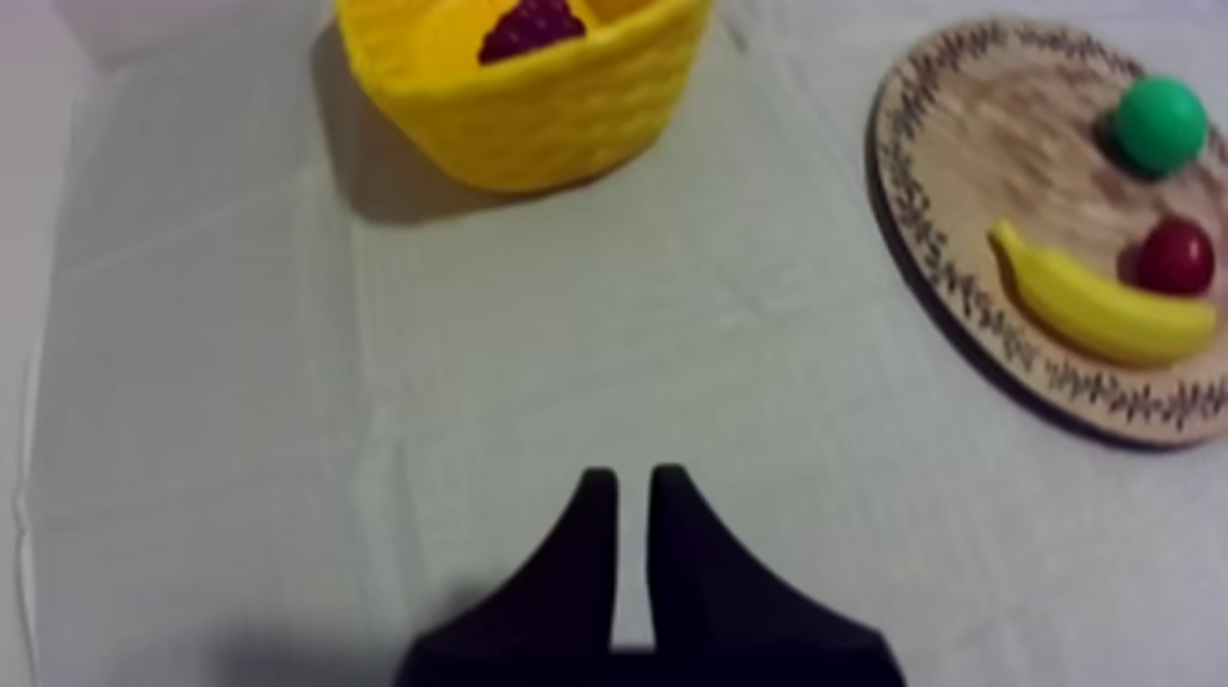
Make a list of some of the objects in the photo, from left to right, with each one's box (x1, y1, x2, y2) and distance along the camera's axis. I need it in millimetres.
- yellow basket: [336, 0, 711, 192]; 319 mm
- round wooden plate: [872, 18, 1228, 444]; 388 mm
- yellow toy banana: [990, 221, 1217, 365]; 292 mm
- green ball: [1115, 77, 1208, 175]; 328 mm
- red toy fruit: [1137, 216, 1215, 296]; 298 mm

